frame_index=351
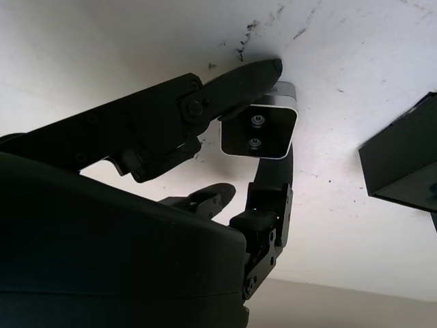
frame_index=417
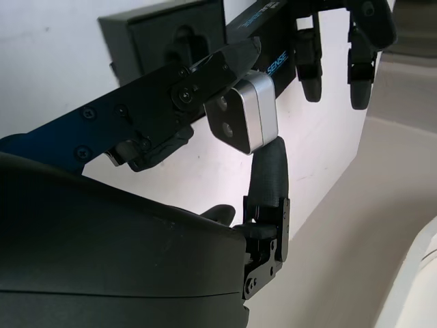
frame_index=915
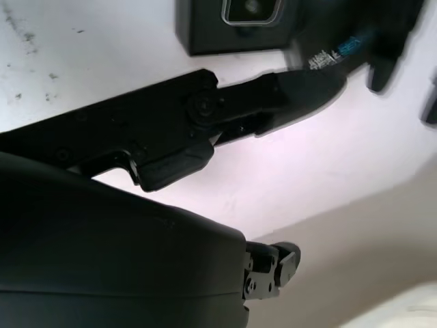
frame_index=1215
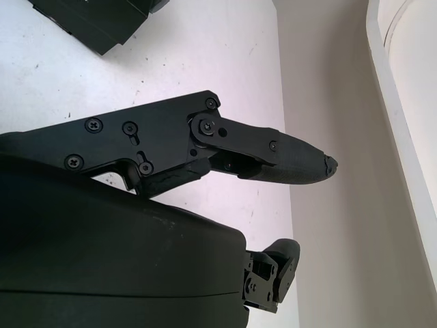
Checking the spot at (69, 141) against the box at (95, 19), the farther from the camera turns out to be the box at (95, 19).
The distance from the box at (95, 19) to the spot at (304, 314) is 547 millimeters.
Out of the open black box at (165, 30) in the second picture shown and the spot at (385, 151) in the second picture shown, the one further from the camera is the spot at (385, 151) in the second picture shown.
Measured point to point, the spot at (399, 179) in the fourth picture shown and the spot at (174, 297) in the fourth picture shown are 512 millimeters apart.
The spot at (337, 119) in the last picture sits 584 millimeters from the camera.
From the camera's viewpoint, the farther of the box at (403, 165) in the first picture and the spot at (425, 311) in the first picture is the spot at (425, 311) in the first picture.
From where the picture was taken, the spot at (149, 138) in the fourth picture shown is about 78 millimeters away.
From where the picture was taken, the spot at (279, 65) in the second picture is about 284 millimeters away.
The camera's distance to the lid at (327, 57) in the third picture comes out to 233 millimeters.
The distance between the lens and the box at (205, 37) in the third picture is 180 millimeters.
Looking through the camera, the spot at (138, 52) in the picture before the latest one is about 211 millimeters away.
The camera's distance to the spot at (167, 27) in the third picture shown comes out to 204 millimeters.
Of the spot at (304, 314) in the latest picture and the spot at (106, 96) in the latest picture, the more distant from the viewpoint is the spot at (304, 314) in the latest picture.
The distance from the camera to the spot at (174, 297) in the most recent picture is 66 millimeters.
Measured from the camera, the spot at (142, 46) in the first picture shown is 140 millimeters away.
